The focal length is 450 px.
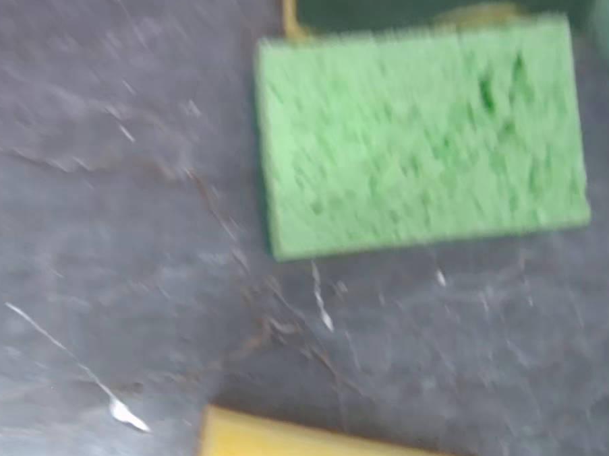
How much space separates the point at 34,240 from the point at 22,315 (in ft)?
0.09

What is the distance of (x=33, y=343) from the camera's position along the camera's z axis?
0.15 metres

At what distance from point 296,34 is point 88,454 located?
0.552ft

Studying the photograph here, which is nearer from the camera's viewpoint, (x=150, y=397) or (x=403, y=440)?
(x=150, y=397)

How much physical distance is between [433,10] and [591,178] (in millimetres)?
96

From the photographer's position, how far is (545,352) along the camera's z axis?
0.21m

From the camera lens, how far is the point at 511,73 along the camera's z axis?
19.2 centimetres

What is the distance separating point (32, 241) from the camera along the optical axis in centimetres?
15.3

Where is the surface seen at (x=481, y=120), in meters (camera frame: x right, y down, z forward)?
(0.059, -0.035, 0.189)

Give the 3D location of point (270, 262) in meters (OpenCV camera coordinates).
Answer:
(-0.015, 0.013, 0.180)

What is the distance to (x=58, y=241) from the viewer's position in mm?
156

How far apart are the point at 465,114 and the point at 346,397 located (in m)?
0.11

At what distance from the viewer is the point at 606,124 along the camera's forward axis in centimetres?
22.9

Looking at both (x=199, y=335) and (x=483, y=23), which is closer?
(x=199, y=335)

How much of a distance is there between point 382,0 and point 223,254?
0.10 metres

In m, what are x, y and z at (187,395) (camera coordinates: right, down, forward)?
(-0.045, 0.060, 0.165)

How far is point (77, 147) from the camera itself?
0.16 metres

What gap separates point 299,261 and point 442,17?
95 millimetres

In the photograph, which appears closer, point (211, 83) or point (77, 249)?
point (77, 249)

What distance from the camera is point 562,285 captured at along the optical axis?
0.22 m

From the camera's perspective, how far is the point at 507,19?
0.631 feet
